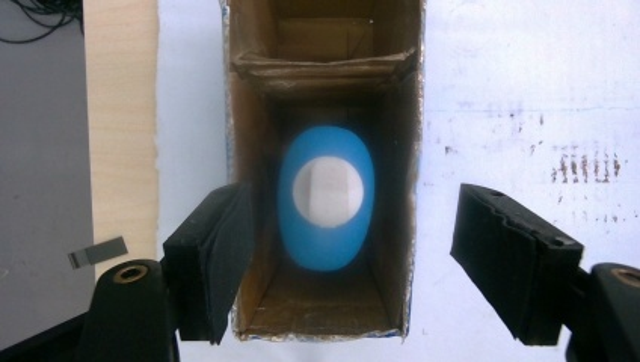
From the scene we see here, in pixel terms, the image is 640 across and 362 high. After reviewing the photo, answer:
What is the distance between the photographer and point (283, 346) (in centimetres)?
35.6

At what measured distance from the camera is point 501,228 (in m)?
0.079

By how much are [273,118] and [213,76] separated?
0.107 meters

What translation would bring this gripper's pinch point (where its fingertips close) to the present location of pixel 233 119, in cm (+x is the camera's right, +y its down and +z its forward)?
(-5.7, -4.1, 6.3)

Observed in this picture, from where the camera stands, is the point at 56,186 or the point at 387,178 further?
the point at 56,186

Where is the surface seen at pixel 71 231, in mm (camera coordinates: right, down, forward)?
(-777, 156, 1015)

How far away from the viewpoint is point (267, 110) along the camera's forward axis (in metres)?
0.261

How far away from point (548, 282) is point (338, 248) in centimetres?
10.1

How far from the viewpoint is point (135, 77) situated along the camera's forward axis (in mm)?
351

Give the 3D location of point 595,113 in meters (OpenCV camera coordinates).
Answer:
(0.287, -0.071, 0.339)

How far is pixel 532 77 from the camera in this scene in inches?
13.27

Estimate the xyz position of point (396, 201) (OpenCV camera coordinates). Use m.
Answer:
(0.047, 0.012, 0.204)

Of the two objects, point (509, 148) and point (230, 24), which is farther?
point (509, 148)

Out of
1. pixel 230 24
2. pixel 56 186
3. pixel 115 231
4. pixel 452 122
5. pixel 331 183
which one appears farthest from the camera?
pixel 56 186

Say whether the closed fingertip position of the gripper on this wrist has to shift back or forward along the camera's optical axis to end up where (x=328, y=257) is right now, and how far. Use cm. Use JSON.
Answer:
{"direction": "forward", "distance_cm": 4.9}

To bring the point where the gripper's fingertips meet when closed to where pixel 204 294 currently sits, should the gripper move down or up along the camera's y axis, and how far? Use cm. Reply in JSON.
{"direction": "down", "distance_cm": 1.7}

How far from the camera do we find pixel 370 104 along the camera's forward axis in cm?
31.5

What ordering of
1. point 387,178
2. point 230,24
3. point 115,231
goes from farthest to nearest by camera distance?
point 115,231 → point 387,178 → point 230,24

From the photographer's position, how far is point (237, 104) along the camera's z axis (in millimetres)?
185

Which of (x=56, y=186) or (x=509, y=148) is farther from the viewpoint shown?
(x=56, y=186)

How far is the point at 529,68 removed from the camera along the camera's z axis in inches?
13.26

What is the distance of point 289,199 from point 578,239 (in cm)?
35.2

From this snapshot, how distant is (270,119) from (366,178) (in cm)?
13.8

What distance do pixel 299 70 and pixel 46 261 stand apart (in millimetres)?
1229

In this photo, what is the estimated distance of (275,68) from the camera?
19.6 cm

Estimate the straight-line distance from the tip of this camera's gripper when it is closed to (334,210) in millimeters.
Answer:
33
